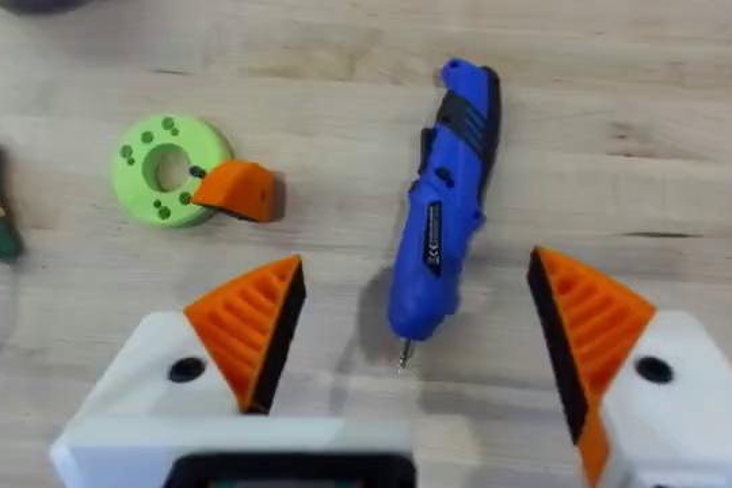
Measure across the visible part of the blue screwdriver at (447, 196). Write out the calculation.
Real size ≈ 20.1 cm
Endpoints: (419, 341), (474, 64)
Apparent size = √((474 - 419)² + (341 - 64)²) = 282 px
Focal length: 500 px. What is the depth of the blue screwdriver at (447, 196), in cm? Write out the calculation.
Distance from the camera = focal length · real size / apparent size = 500 · 20.1 / 282 = 35.6 cm
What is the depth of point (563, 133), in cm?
38.5
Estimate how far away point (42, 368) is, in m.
0.39
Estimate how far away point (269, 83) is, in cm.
40.0
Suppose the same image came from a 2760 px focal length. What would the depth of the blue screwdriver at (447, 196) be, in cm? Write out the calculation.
Distance from the camera = focal length · real size / apparent size = 2760 · 20.1 / 282 = 196.7 cm
